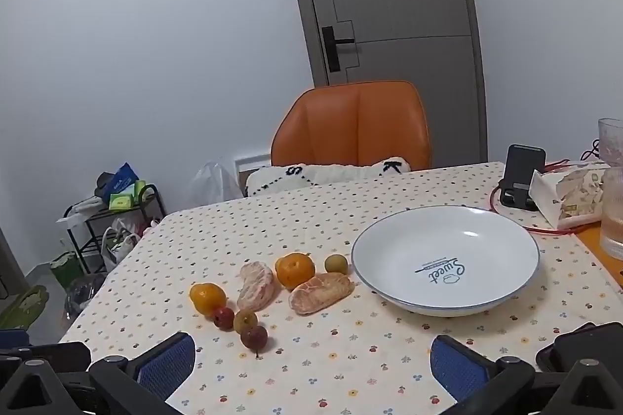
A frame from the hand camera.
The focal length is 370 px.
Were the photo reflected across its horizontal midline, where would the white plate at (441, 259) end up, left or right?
right
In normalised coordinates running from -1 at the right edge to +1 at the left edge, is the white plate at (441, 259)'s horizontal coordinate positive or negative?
negative
